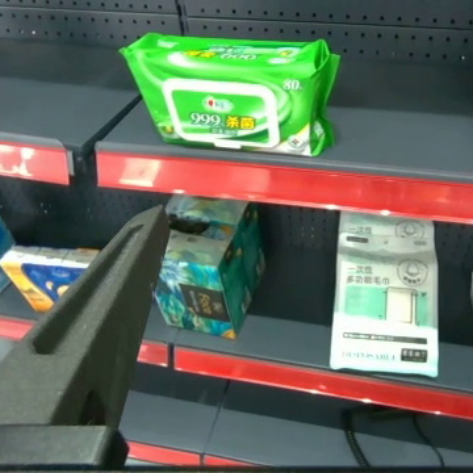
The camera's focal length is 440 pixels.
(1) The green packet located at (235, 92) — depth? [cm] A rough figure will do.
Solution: Approx. 39cm.
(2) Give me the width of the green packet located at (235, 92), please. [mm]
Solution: Approx. 102mm.
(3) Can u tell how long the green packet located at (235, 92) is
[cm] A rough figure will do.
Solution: Approx. 18cm.
